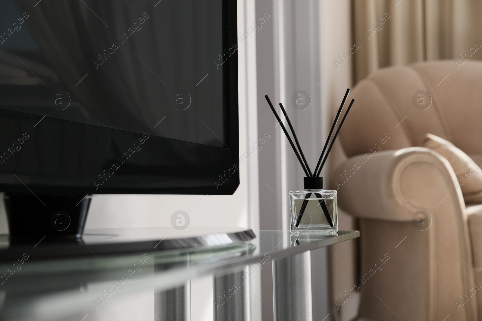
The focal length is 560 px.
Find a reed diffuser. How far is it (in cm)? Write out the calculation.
Position in the image: (314, 195)
Opposite edges: (314, 233), (347, 90)
Size in the image = sqrt((347 - 314)^2 + (233 - 90)^2) = 147 px
Real size ≈ 24.7 cm
Depth = focal length * real size / size in the image = 560 * 24.7 / 147 = 94.1 cm
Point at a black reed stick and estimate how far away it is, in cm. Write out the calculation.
Position in the image: (321, 167)
Opposite edges: (297, 226), (352, 99)
Size in the image = sqrt((352 - 297)^2 + (226 - 99)^2) = 138 px
Real size ≈ 23.4 cm
Depth = focal length * real size / size in the image = 560 * 23.4 / 138 = 95.0 cm
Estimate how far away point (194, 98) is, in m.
0.905
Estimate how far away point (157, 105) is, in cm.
82.7
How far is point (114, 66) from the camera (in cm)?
77.1
